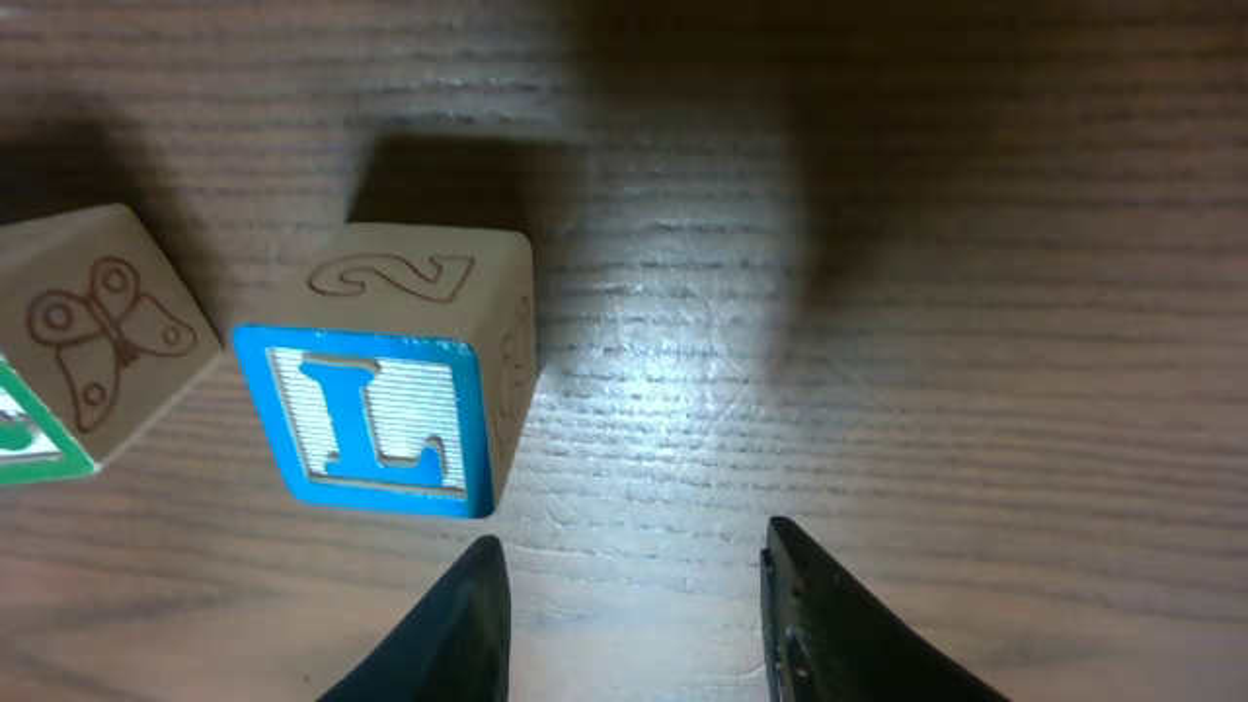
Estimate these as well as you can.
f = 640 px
For a two-finger grasp, how wide is the blue-edged block at pixel (348, 476)?
(A) 53 mm
(B) 29 mm
(C) 16 mm
(D) 98 mm
Answer: B
Give the depth of the blue-edged block at pixel (348, 476) relative to the camera.
(A) 170 mm
(B) 85 mm
Answer: B
How far is the cube at pixel (383, 348) located from the blue-edged block at pixel (348, 476)?
Answer: 23 mm
camera to the cube at pixel (383, 348) distance pls
(A) 8 mm
(B) 72 mm
(C) 34 mm
(D) 16 mm
Answer: B
